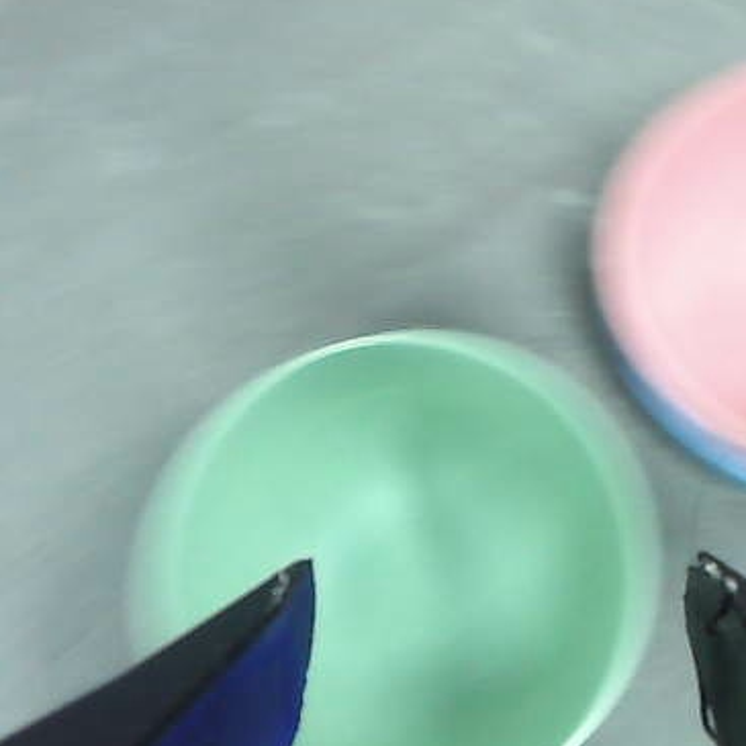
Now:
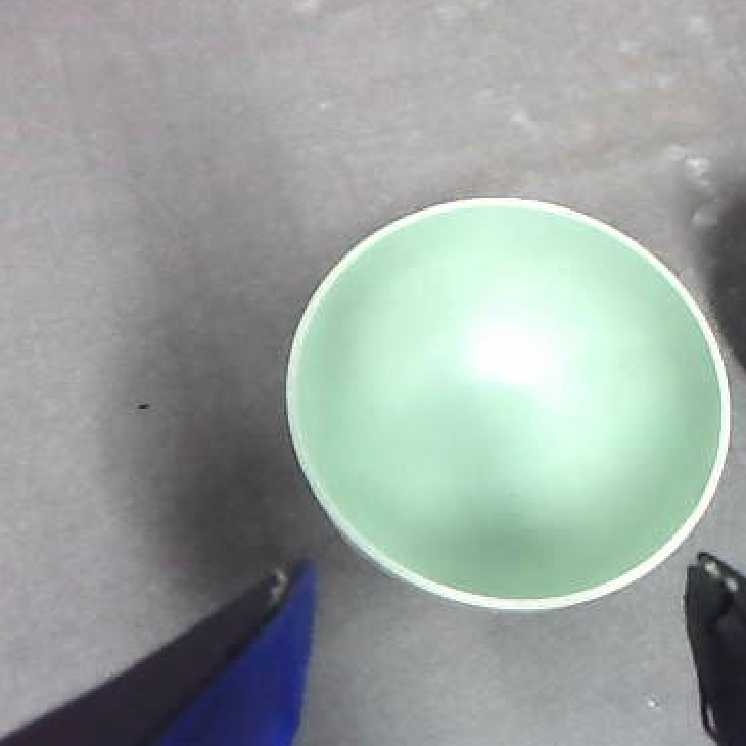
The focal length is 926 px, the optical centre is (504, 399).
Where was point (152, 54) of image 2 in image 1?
[6, 261]
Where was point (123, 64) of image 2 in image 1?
out of view
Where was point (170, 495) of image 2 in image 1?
hidden
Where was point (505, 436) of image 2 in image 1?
[441, 571]
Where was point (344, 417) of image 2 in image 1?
hidden
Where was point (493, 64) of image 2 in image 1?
[348, 157]
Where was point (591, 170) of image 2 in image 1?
[474, 241]
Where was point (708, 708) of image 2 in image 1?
on the gripper
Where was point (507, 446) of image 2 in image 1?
[445, 582]
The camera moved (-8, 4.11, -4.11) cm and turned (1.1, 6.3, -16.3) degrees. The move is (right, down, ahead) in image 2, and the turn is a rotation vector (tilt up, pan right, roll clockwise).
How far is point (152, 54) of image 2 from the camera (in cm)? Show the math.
Same point in image 1: (6, 261)
Lens distortion: small
Corrected for the turn = (6, 261) rotated by (-1.1, -6.3, 16.3) degrees = (-68, 113)
Disparity in x = -68 - 152 = -220 px
Pixels from centre = -68 - 504 = -572 px
Depth = (focal length × move right - pixels from centre × move ahead) / disparity = (926 × (-8) - (-572) × (-4.11)) / (-220) = (-7408 - 2350.92) / (-220) = -9758.92 / (-220) = 44.4 cm
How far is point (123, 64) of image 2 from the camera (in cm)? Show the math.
Same point in image 1: out of view, so can't triangulate
Estimated depth ≈ 44.2 cm
